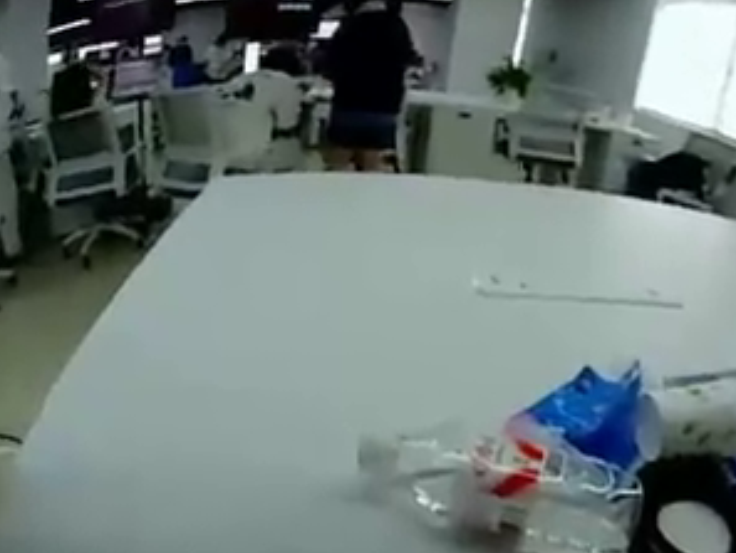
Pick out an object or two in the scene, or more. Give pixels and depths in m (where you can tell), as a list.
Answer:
- white table (343, 301): 0.583 m
- black ring (692, 546)
- white cup (705, 412): 0.309 m
- blue bag (588, 410): 0.380 m
- clear plastic bottle (479, 487)
- thin strip (578, 293): 0.625 m

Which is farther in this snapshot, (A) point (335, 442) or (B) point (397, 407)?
(B) point (397, 407)

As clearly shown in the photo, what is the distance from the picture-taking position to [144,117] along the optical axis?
2.902 meters

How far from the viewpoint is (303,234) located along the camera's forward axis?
0.783m

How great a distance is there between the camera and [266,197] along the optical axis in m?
0.985

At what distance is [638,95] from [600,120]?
4.190ft

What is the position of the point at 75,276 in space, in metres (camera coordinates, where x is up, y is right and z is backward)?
(0.112, -1.652, -2.639)

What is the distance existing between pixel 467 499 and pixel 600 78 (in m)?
5.418

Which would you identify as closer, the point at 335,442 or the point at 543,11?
the point at 335,442

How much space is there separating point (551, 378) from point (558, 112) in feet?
10.250

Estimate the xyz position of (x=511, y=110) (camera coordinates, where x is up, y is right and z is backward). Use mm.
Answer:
(1086, 838, -3150)

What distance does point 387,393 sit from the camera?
0.427 m

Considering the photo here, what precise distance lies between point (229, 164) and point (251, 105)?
31.2 cm

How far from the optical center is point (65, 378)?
455mm

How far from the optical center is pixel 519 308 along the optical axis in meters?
0.579

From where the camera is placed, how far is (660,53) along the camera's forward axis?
12.369ft

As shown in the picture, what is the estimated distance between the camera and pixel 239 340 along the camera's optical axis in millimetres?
506

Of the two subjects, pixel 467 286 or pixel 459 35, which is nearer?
pixel 467 286
